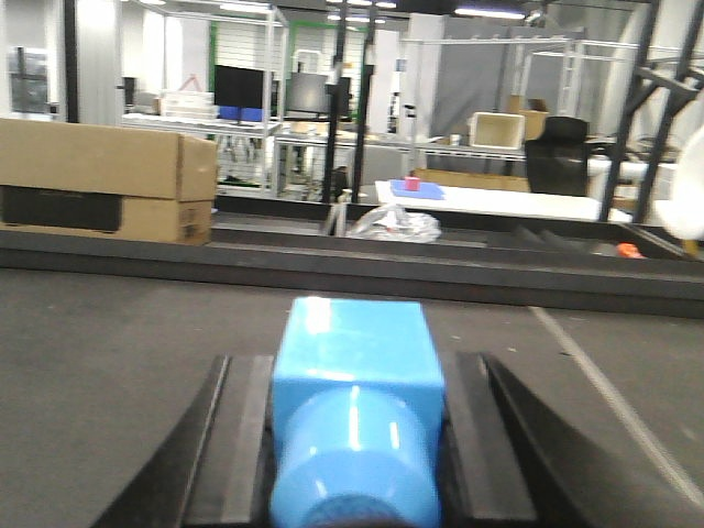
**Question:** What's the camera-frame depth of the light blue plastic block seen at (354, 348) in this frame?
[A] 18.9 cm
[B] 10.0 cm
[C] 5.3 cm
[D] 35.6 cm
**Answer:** B

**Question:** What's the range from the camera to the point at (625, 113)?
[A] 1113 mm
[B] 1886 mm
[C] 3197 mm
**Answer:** B

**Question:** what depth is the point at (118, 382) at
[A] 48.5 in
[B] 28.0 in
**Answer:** B

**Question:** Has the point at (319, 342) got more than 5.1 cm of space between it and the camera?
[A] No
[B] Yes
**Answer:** B

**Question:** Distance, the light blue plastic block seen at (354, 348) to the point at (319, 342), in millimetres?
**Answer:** 7 mm

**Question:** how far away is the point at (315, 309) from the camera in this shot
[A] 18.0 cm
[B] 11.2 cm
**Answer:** B

